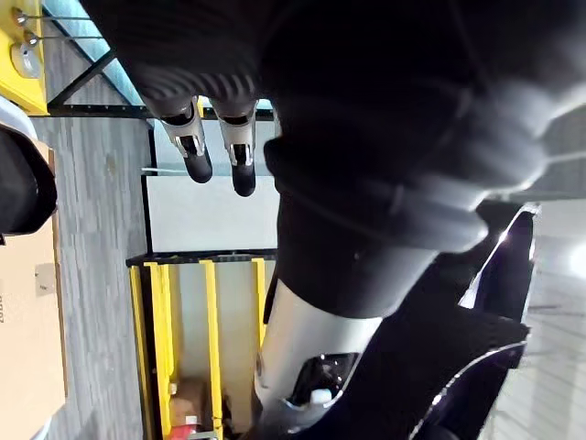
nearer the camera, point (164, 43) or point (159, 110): point (164, 43)
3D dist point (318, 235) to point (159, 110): 9.1 cm
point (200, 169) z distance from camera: 17.4 cm
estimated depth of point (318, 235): 6.6 cm
